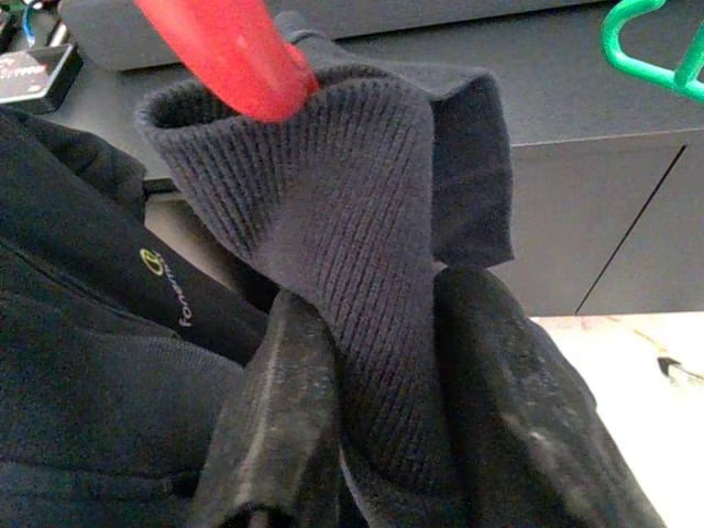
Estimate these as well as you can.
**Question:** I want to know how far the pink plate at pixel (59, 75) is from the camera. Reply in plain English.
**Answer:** I can't answer that: there isn't a pink plate in the photo.

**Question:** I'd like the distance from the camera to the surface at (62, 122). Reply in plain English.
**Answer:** The distance from the camera to the surface at (62, 122) comes out to 46.3 cm.

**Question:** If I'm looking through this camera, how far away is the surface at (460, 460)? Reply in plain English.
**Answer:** The surface at (460, 460) lies at roughly 6.6 cm from the camera.

